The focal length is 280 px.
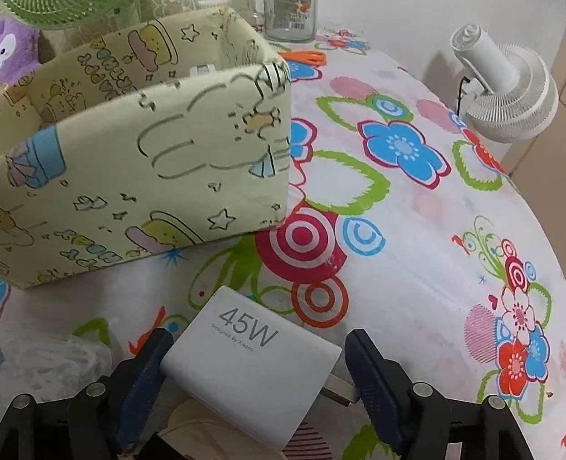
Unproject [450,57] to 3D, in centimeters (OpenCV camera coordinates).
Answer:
(46.3, -48.2, 55.0)

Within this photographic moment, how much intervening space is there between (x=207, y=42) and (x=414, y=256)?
213 mm

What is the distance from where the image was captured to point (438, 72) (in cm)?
59.2

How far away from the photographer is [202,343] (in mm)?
93

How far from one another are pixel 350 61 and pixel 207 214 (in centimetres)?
31.3

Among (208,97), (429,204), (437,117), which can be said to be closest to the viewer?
(208,97)

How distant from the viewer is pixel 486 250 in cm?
16.1

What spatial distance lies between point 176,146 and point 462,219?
0.621 ft

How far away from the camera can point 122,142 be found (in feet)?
0.264

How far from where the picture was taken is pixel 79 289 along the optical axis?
0.135 m

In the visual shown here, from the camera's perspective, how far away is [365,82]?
278mm

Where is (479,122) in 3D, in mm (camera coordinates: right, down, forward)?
(459, -262, 496)

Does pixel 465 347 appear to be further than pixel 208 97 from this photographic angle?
Yes

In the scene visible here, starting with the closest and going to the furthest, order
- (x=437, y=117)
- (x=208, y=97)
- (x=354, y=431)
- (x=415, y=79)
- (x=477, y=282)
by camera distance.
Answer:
(x=208, y=97)
(x=354, y=431)
(x=477, y=282)
(x=437, y=117)
(x=415, y=79)

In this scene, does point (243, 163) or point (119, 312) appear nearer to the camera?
point (243, 163)

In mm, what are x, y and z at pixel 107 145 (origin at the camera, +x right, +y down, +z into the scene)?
(-58, -31, 78)

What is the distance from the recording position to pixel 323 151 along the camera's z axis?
7.95 inches

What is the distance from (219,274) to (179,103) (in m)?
0.094

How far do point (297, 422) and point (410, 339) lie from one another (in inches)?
3.22

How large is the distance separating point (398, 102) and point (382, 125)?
6.3 centimetres

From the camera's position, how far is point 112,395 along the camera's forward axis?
2.34 inches

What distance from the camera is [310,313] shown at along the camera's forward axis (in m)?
0.136

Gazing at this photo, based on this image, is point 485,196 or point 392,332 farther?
point 485,196
